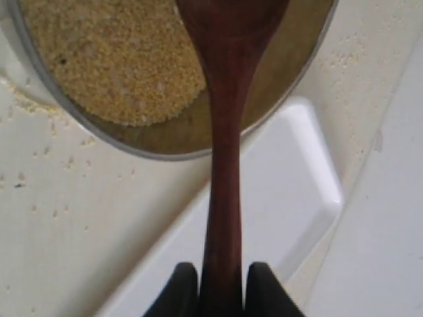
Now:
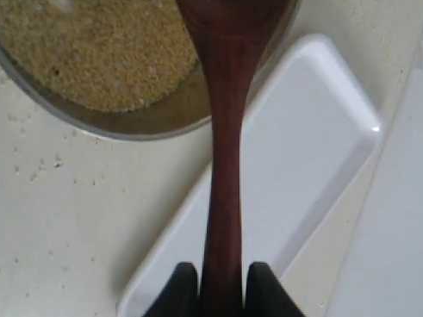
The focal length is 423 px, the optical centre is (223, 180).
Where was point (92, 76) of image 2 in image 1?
[100, 76]
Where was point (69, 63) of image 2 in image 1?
[78, 55]
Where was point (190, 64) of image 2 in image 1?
[196, 91]
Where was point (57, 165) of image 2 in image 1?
[18, 185]
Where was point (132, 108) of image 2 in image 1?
[133, 123]
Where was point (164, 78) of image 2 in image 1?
[170, 100]
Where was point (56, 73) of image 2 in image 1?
[62, 62]
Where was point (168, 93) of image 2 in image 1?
[170, 117]
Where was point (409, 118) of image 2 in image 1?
[366, 196]
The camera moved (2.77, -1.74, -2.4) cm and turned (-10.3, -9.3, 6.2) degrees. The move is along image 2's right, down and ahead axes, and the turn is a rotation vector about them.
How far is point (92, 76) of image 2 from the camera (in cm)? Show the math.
In image 1: (100, 76)
Lens distortion: small
With the camera's turn undone = (100, 76) rotated by (10.3, 9.3, -6.2) degrees = (152, 7)
Disparity in y = 7 - 76 = -69 px
Pixels from centre = 7 - 180 = -173 px
Depth = (focal length * move down - pixels from centre * move ahead) / disparity = (423 * (-1.74) - (-173) * (-2.4)) / (-69) = (-736.02 - 415.2) / (-69) = -1151.22 / (-69) = 16.7 cm
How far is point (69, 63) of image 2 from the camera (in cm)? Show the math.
In image 1: (78, 55)
Lens distortion: small
With the camera's turn undone = (78, 55) rotated by (10.3, 9.3, -6.2) degrees = (127, -12)
Disparity in y = -12 - 63 = -75 px
Pixels from centre = -12 - 180 = -192 px
Depth = (focal length * move down - pixels from centre * move ahead) / disparity = (423 * (-1.74) - (-192) * (-2.4)) / (-75) = (-736.02 - 460.8) / (-75) = -1196.82 / (-75) = 16.0 cm
